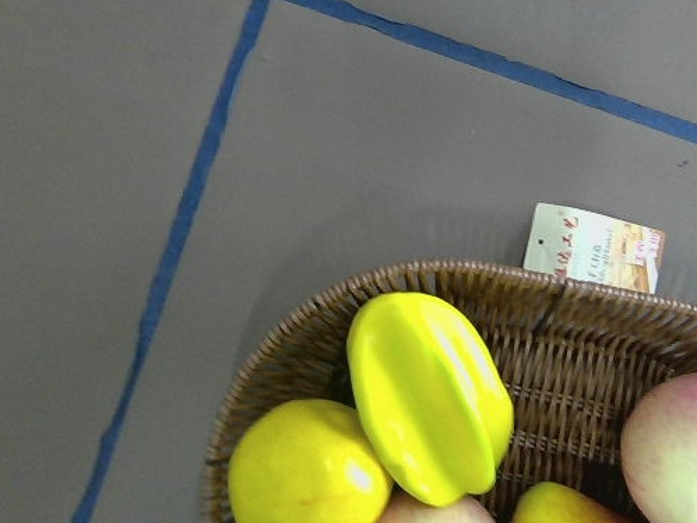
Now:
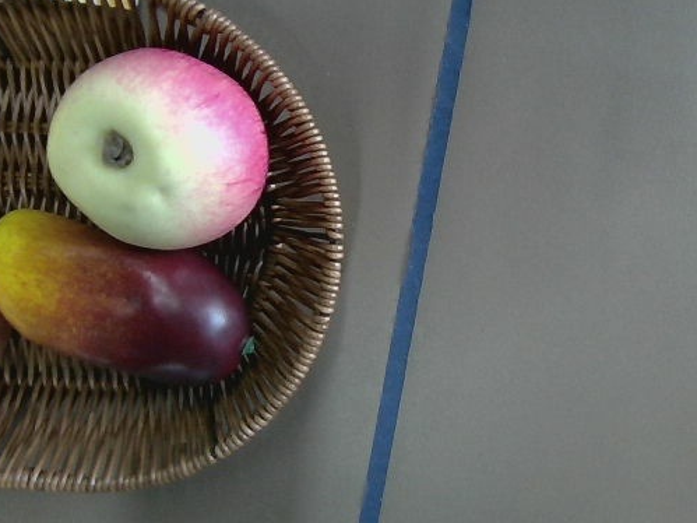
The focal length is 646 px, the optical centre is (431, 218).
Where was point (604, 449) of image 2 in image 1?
out of view
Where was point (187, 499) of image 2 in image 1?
out of view
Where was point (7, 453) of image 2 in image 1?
out of view
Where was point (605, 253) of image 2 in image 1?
out of view
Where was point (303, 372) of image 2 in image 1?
out of view
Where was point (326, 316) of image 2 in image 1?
out of view
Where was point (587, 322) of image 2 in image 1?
out of view
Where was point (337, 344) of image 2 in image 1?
out of view
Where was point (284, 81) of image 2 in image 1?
out of view
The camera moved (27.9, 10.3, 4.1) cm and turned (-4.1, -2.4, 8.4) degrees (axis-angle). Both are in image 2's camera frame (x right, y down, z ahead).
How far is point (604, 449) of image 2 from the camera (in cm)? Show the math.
Match in image 1: out of view, so can't triangulate
Estimated depth: about 33.7 cm
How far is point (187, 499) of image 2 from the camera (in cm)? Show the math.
Match in image 1: out of view, so can't triangulate
Estimated depth: about 34.1 cm
